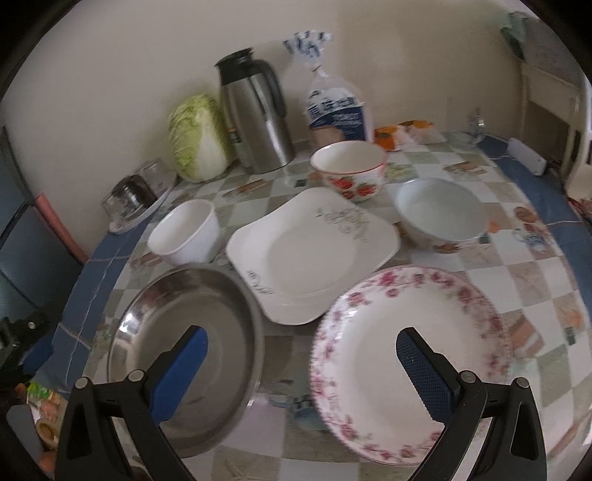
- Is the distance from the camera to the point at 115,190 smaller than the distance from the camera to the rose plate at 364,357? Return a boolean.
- false
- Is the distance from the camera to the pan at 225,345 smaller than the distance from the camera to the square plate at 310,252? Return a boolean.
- true
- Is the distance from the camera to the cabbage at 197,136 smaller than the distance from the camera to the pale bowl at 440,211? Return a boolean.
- false
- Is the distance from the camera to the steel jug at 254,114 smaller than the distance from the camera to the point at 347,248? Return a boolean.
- false
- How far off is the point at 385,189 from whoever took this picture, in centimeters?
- Looks like 33.7 centimeters.
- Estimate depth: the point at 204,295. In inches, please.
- Looks like 11.1 inches.
